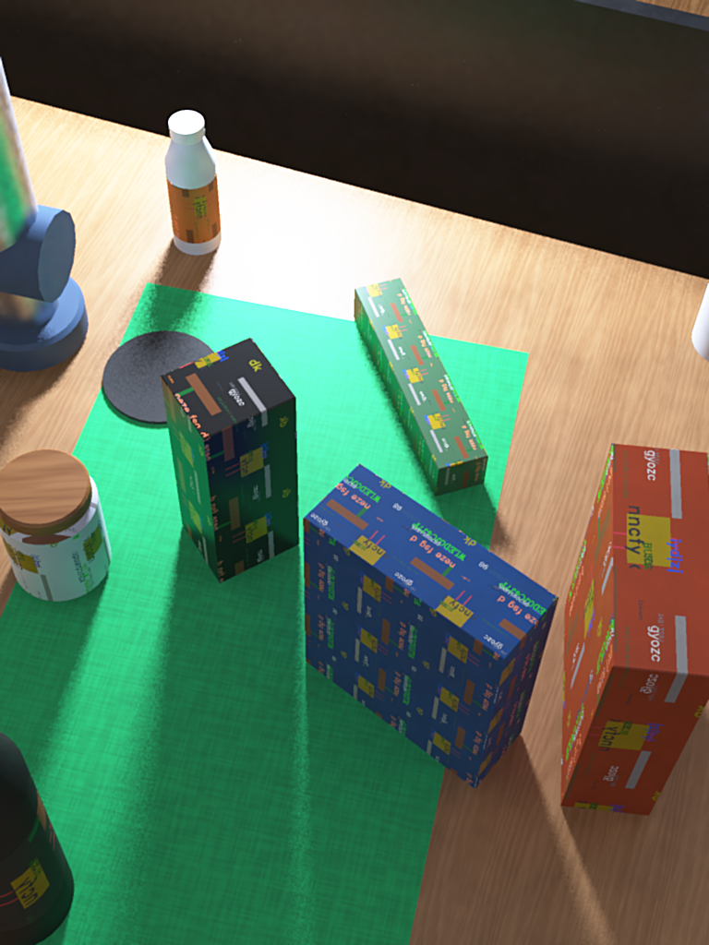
Which is closer: the box seen at [636, 630], the spot at [267, 480]? Answer in a sentence.
Of the spot at [267, 480] and the box seen at [636, 630], the one nearer the lens is the box seen at [636, 630].
Which one's further back, the spot at [606, 741] or the bottle seen at [192, 185]? Answer in a sentence.
When the spot at [606, 741] and the bottle seen at [192, 185] are compared by camera distance, the farther is the bottle seen at [192, 185].
the jar seen at [53, 525] vs the spot at [189, 241], which is further away
Answer in a sentence.
Depth comparison of the jar seen at [53, 525] and the spot at [189, 241]: the farther is the spot at [189, 241].
